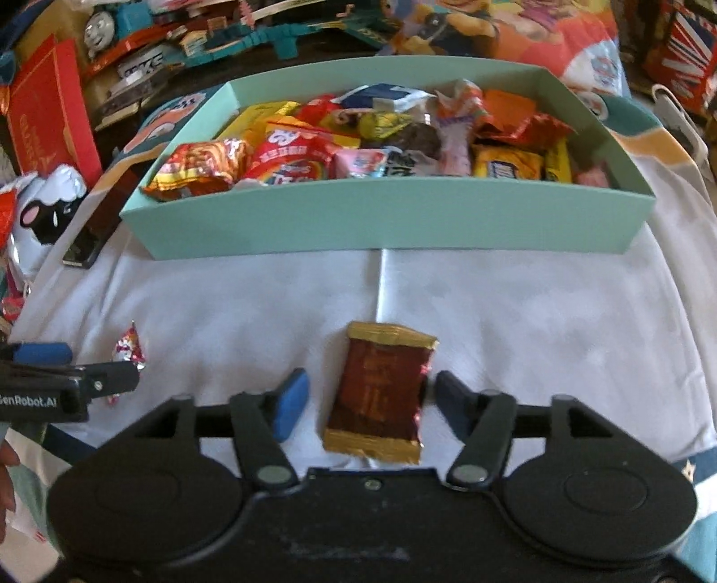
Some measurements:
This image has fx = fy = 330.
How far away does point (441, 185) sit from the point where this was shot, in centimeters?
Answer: 17.0
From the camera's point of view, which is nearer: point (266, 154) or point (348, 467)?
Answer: point (348, 467)
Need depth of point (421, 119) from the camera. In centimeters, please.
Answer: 27.2
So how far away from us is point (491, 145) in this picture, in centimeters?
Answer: 24.0
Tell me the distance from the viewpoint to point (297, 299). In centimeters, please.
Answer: 20.5
